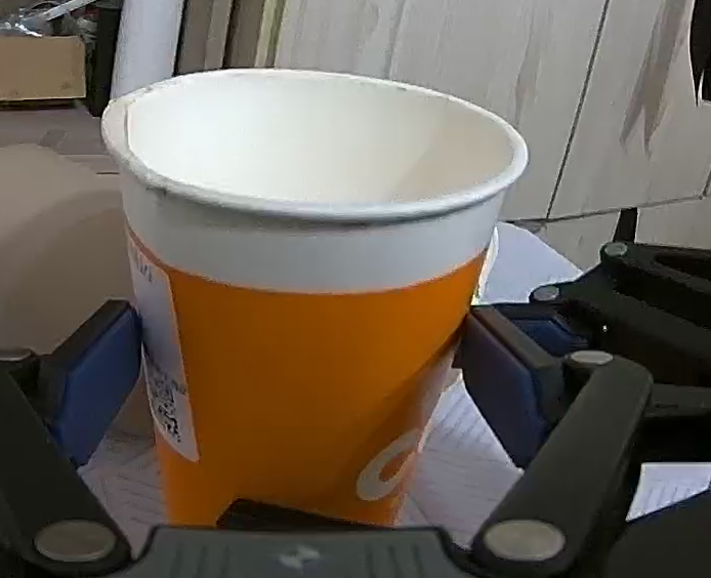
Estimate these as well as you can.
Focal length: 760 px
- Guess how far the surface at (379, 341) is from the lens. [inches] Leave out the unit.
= 4.7
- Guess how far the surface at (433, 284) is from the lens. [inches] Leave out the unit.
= 4.7
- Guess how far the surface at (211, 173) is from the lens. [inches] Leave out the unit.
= 6.0
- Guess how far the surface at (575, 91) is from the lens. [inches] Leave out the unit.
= 31.7
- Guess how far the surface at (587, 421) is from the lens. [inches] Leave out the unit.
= 3.4
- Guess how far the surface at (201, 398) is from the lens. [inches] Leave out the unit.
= 5.1
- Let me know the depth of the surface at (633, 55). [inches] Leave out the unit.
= 32.6
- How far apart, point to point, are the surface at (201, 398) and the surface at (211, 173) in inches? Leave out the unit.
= 1.9
